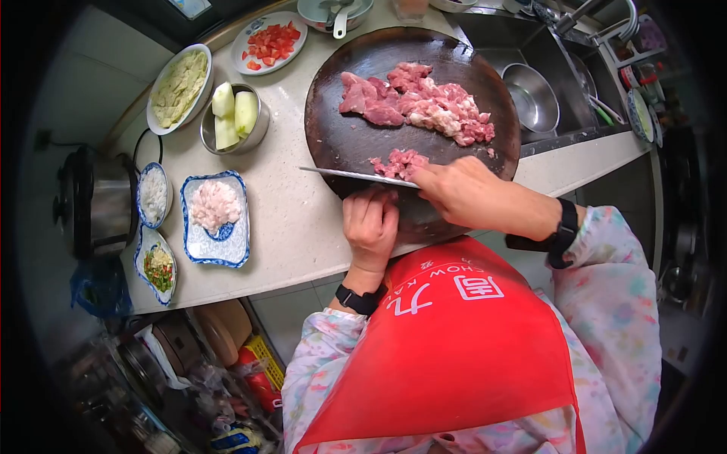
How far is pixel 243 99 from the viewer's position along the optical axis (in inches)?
13.25

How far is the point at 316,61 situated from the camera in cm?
37.6

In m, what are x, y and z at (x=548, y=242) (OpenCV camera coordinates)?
(0.191, 0.024, 0.193)

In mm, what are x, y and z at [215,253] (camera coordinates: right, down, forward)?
(-319, 69, 402)

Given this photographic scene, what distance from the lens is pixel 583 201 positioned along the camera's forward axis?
3.813 feet

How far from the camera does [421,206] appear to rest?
34.8 centimetres

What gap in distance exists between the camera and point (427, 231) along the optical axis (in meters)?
0.361

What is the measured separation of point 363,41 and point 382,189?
285 mm

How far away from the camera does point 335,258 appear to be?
1.349 feet

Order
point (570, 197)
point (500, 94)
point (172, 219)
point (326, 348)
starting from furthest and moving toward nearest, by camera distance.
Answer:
point (570, 197) > point (172, 219) > point (500, 94) > point (326, 348)

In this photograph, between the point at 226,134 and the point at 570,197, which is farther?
the point at 570,197

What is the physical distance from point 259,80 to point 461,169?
1.402 feet

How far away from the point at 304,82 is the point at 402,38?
0.679 feet

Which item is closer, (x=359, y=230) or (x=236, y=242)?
(x=359, y=230)

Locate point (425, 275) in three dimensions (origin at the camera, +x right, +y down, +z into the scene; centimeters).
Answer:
(6.8, 6.7, 27.0)

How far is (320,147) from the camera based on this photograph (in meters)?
0.349

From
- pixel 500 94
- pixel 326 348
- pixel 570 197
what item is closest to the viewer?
pixel 326 348

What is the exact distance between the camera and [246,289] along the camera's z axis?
0.419 meters

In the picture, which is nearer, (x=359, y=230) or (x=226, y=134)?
(x=359, y=230)

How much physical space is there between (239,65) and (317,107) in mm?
237

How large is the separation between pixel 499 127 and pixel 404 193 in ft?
0.714

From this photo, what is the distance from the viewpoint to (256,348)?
1.168 m

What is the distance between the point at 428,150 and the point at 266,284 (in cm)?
38.7
